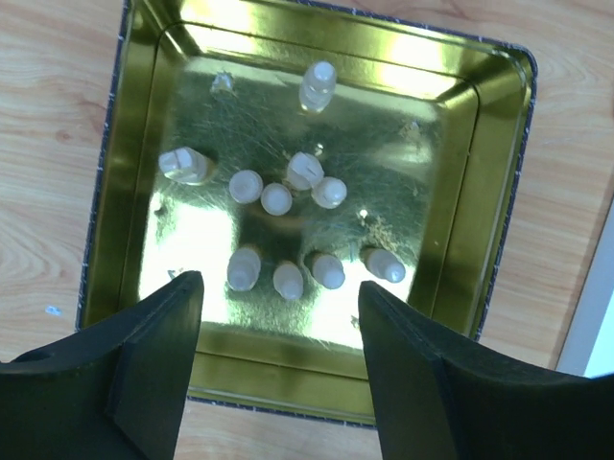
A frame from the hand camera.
Is the gold tin at 442,240 inside 0.2 m of the manipulator's finger tips? -> Yes
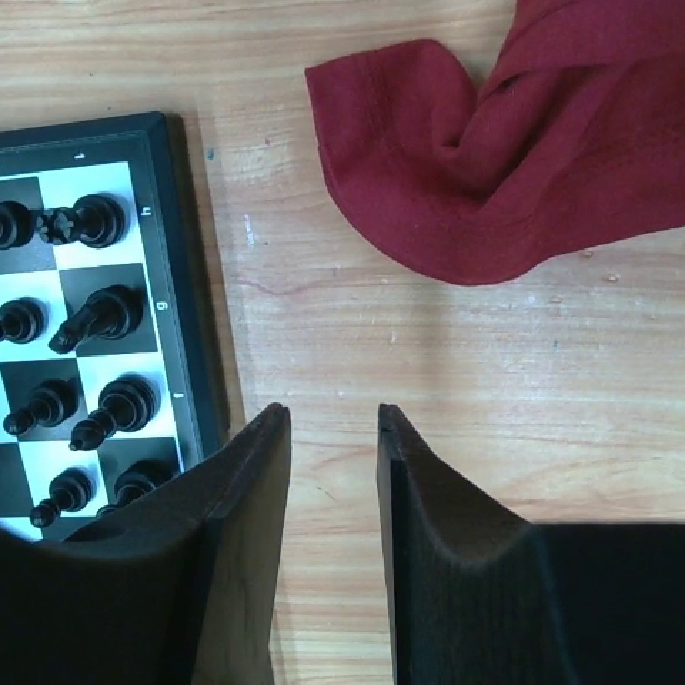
Is the red cloth at 528,143 inside 0.2 m of the manipulator's finger tips? -> Yes
